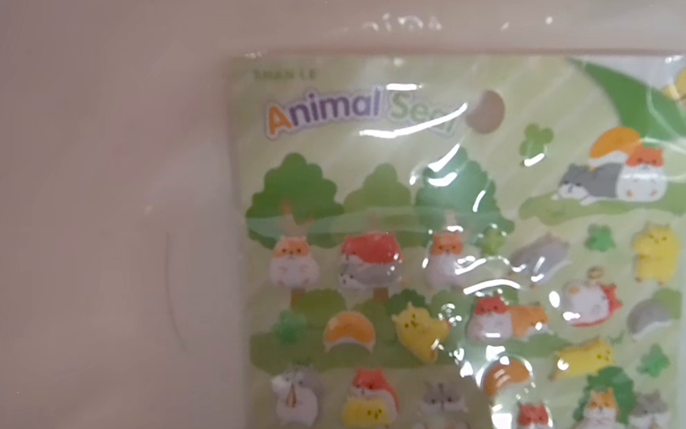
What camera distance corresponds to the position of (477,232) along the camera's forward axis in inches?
3.87

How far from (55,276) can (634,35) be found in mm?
127

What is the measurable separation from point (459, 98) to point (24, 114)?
0.085 metres

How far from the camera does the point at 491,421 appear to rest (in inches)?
3.99

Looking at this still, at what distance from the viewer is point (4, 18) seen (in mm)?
91

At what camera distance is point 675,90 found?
0.096 m

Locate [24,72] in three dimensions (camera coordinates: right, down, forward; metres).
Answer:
(-0.060, -0.025, 0.092)

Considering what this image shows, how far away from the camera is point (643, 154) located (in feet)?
0.320

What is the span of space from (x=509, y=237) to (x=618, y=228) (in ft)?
0.081

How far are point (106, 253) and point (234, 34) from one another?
0.157 ft

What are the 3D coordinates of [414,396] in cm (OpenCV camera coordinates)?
(1.6, 3.7, 10.0)

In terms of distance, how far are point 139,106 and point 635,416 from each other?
0.408 ft

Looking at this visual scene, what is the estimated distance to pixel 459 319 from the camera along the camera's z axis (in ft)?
0.327

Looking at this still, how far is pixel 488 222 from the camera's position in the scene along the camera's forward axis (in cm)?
9.8

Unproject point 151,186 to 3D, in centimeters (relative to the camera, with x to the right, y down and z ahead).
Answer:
(-3.8, -0.5, 9.5)

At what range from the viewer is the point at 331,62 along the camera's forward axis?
9.5 cm

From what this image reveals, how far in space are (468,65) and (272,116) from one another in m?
0.041

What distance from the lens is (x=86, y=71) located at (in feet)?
0.304
